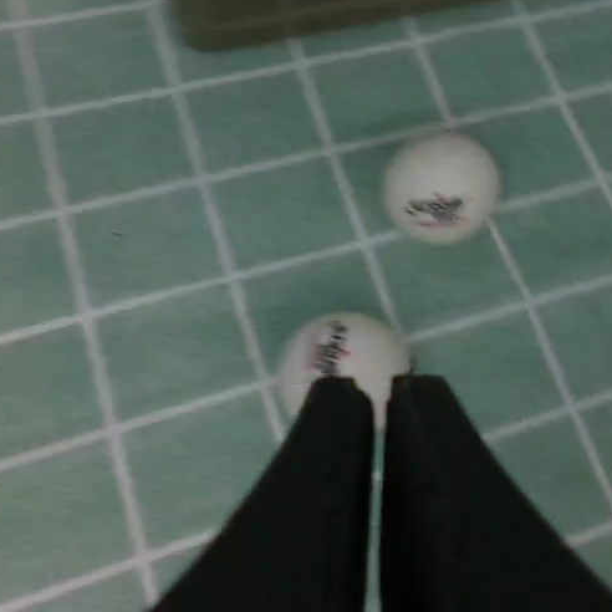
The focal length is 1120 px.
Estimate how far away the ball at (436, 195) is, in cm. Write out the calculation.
True span ≈ 3.6 cm
Endpoints: (416, 238), (466, 137)
Apparent span = √((466 − 416)² + (238 − 137)²) = 113 px
Distance = focal length × true span / apparent span = 1120 × 3.6 / 113 = 35.7 cm
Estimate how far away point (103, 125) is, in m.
0.343
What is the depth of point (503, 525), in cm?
8.5
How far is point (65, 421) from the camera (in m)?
0.303
